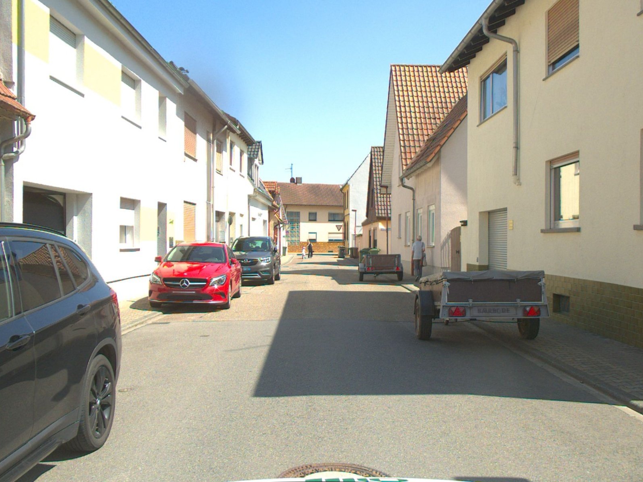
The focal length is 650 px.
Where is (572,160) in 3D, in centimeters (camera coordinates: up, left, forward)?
(137, -446, 1154)

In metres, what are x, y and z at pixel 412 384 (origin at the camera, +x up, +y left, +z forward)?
(-1.47, -0.97, 6.97)

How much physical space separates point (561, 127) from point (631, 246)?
3253 millimetres

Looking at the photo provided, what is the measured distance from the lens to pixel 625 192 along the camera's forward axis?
31.0 feet

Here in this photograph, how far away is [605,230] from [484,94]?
26.6 feet

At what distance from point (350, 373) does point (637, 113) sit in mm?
5420

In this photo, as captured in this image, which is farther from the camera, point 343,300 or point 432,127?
point 432,127

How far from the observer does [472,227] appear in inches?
713

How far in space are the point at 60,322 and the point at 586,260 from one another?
355 inches

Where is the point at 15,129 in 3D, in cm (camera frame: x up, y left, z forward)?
(166, 477, 1010)

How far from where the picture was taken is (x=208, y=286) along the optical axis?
13818 millimetres

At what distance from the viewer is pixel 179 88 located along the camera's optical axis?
19233 mm

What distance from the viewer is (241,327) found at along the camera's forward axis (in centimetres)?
1126

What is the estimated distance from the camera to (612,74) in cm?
982

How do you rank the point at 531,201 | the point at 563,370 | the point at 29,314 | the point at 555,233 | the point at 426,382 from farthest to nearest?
1. the point at 531,201
2. the point at 555,233
3. the point at 563,370
4. the point at 426,382
5. the point at 29,314

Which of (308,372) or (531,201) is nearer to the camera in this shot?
(308,372)

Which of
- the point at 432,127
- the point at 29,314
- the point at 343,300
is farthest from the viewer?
the point at 432,127

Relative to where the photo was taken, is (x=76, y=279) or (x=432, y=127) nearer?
(x=76, y=279)

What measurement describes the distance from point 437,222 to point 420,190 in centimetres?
375

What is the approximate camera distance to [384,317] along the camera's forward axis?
12.8 meters

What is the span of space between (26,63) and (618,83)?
30.2ft

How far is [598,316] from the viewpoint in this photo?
1034 centimetres

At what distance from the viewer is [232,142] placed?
103ft
